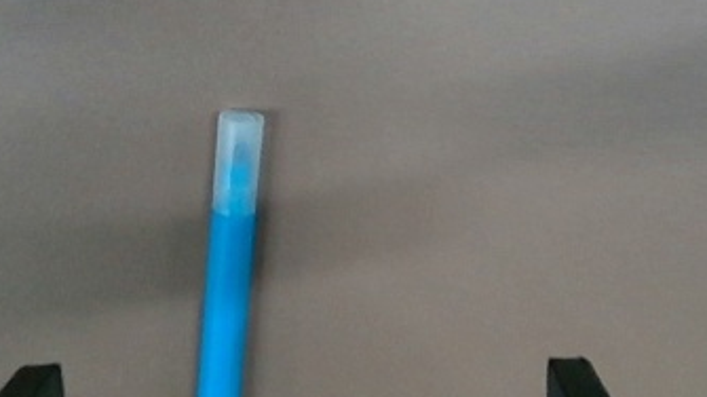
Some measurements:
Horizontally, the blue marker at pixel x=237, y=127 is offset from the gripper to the left.
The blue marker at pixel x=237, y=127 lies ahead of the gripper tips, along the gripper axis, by 12.5 cm.
